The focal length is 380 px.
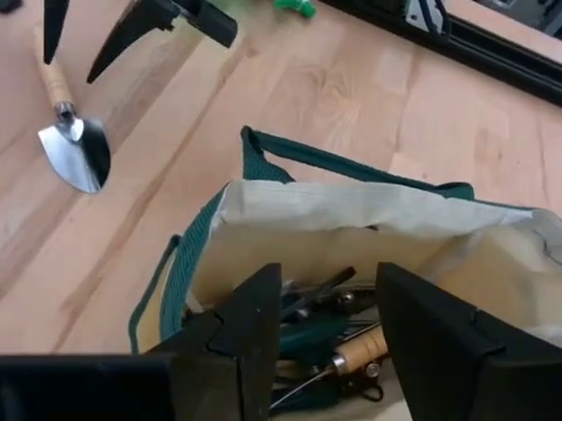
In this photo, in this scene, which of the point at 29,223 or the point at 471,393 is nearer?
the point at 471,393

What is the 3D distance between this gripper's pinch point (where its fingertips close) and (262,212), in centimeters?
6.4

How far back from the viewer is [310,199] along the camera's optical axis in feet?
0.566

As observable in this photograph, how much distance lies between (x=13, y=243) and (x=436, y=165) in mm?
382

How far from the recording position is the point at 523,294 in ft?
0.614

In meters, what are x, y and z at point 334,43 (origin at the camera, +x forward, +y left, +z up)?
(0.467, -0.066, 0.206)

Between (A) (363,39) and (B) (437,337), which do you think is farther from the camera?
(A) (363,39)

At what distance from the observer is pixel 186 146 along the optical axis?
0.339 meters

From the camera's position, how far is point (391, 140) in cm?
40.4

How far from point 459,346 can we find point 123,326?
0.787ft

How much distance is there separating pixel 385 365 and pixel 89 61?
0.371 metres

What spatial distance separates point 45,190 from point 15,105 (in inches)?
3.52

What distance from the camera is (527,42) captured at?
0.574 meters

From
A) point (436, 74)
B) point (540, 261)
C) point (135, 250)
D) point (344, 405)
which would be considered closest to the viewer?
point (540, 261)

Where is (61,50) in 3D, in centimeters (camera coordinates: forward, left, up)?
(36.3, 20.7, 15.1)

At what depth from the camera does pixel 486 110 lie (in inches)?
18.60

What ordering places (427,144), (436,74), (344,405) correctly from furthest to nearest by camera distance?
(436,74)
(427,144)
(344,405)

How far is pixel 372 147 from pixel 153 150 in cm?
21.4

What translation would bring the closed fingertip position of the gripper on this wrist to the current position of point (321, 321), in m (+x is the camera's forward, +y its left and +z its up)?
(0.145, -0.014, -0.055)

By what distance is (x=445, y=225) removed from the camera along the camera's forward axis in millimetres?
195

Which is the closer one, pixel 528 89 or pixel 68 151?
pixel 68 151

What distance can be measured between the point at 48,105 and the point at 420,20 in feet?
1.483

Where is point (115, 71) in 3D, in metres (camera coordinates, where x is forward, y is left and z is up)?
(0.364, 0.157, 0.131)

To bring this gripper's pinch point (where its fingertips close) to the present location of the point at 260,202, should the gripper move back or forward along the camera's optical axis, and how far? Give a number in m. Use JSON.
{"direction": "forward", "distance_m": 0.056}

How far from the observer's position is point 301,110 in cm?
39.5

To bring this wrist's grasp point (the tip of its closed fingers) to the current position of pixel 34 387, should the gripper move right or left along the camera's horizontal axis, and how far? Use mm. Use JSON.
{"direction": "left", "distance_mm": 37}

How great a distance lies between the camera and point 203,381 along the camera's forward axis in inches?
1.68
